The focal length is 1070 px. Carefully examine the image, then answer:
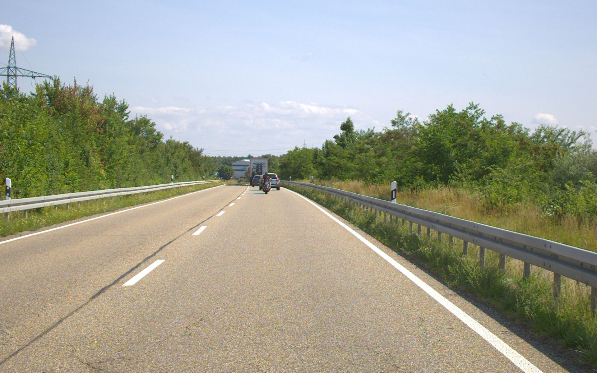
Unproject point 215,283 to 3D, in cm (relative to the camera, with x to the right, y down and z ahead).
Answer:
(-108, 134, 1421)

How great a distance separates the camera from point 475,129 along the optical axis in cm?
5580

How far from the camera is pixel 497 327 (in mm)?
10214

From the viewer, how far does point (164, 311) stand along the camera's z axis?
448 inches

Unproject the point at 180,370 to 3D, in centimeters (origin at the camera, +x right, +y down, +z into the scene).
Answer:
(-88, 142, 813)

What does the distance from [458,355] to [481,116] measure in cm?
4800

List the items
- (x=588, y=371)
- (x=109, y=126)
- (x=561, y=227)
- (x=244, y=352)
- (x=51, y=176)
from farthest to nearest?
(x=109, y=126) → (x=51, y=176) → (x=561, y=227) → (x=244, y=352) → (x=588, y=371)

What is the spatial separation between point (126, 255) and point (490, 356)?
36.4 feet

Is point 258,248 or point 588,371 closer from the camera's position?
point 588,371

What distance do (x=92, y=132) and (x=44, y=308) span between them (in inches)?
1787

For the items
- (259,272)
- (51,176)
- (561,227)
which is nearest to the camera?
(259,272)

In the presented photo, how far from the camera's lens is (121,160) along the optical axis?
6213cm

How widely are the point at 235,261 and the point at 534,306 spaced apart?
24.7 ft

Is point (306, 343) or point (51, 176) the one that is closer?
point (306, 343)

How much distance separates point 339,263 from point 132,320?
695 cm

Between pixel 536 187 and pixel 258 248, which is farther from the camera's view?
pixel 536 187

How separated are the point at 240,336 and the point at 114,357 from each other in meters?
1.45

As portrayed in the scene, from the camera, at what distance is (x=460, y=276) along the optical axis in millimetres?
14149

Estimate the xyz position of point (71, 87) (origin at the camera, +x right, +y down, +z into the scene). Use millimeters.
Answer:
(-12494, -5228, 59127)

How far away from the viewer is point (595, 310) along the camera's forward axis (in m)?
9.66

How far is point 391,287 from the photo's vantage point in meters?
13.9

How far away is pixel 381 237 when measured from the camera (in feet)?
79.0

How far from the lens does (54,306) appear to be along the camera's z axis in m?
11.9
